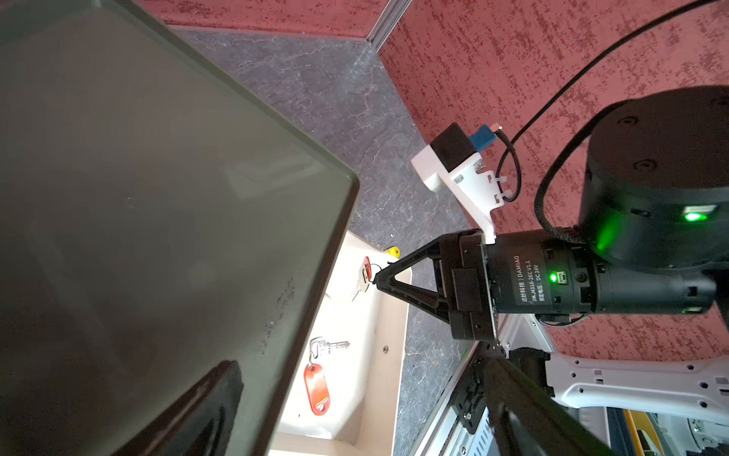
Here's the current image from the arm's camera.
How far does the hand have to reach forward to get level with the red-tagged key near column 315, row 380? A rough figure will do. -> 11 centimetres.
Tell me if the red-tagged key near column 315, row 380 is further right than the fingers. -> No.
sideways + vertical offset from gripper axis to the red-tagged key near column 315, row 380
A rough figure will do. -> Left by 5 centimetres, then down by 17 centimetres.
